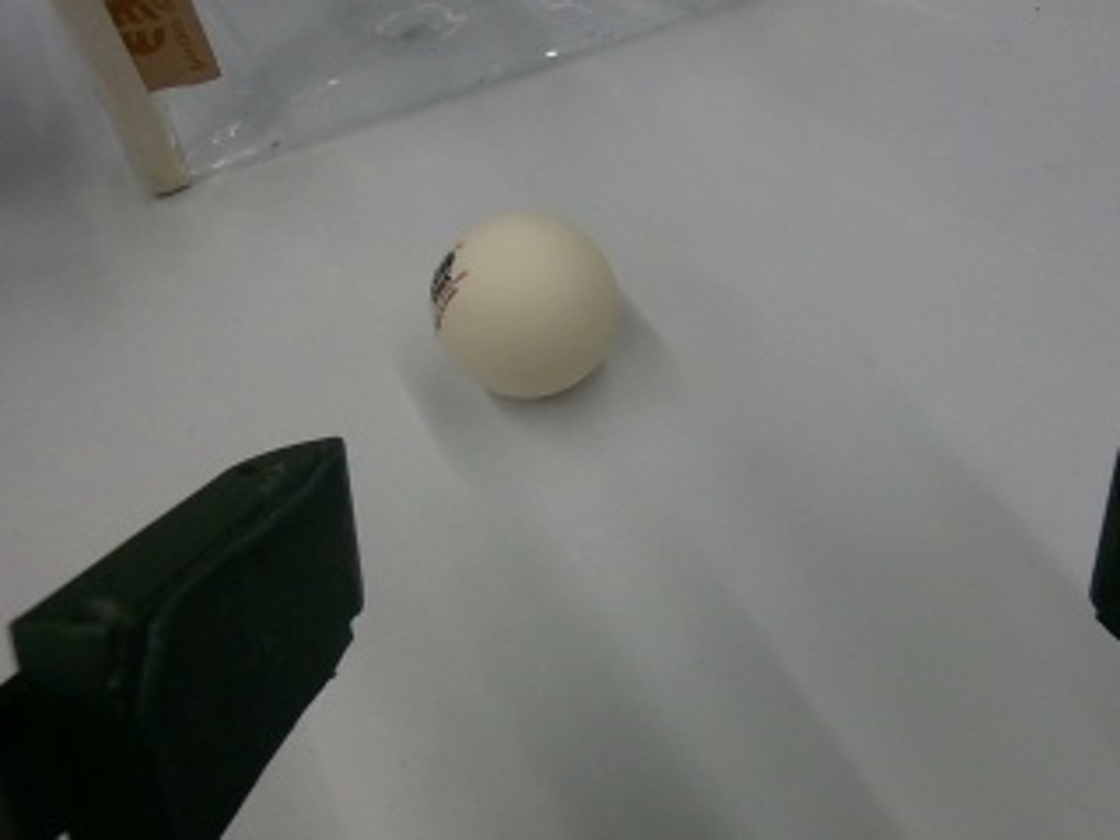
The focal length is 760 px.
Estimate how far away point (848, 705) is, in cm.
14.0
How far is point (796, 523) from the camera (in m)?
0.160
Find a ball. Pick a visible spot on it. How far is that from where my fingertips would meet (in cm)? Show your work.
Where the fingertips would meet: pixel (720, 463), depth ≈ 11.2 cm
Ball: pixel (523, 306), depth ≈ 14.8 cm
Ahead = object depth - fingertip depth = 14.8 - 11.2 = 3.6 cm
Right of the fingertips ≈ -3.5 cm
Down from the fingertips ≈ -2.8 cm
Distance = √(ahead² + right² + down²) = √(3.6² + (-3.5)² + (-2.8)²) = 5.7 cm
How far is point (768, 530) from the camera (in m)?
0.159
